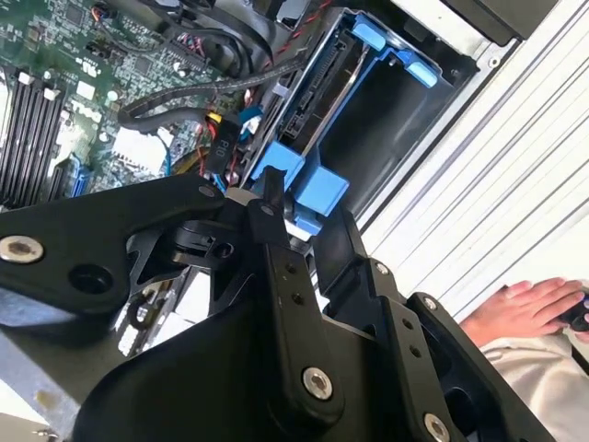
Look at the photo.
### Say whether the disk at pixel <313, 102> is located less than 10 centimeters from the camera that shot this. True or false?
false

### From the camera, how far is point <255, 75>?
roughly 20.1 centimeters

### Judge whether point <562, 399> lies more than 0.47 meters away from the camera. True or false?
true

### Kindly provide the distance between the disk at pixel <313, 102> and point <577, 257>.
roughly 56.4 centimeters

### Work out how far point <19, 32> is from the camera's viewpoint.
roughly 29.3 centimeters

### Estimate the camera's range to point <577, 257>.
roughly 54.9 centimeters

